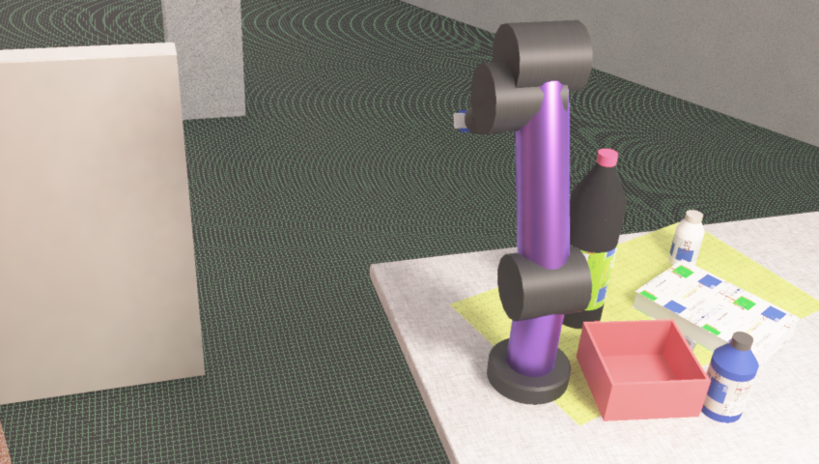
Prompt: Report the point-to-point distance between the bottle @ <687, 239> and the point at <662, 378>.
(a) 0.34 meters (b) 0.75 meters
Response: (a)

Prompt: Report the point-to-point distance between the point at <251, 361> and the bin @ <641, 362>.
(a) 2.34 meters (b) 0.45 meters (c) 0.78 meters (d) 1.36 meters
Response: (d)

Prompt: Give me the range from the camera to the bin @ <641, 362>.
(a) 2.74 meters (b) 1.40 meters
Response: (b)

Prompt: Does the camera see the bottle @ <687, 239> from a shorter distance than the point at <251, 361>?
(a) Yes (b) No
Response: (a)

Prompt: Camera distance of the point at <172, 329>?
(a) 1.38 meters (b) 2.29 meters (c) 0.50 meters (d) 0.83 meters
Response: (b)

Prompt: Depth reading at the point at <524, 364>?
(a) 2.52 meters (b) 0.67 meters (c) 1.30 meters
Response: (c)

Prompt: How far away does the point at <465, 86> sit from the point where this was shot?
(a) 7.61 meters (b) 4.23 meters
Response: (b)

